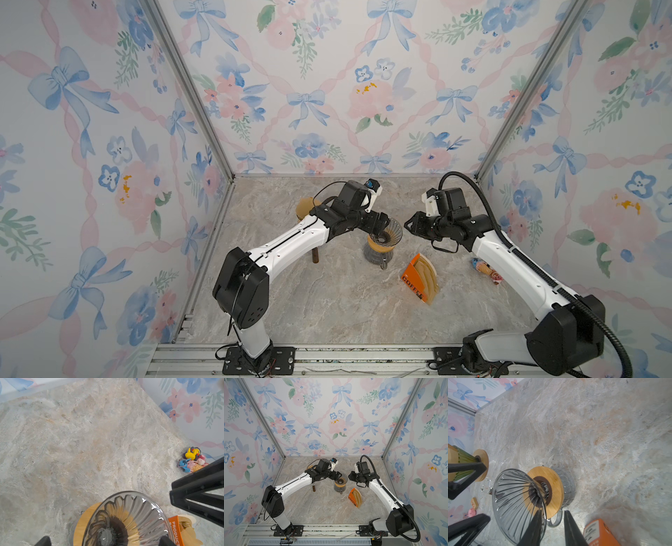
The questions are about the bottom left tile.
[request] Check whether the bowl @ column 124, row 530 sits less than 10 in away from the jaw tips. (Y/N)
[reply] Y
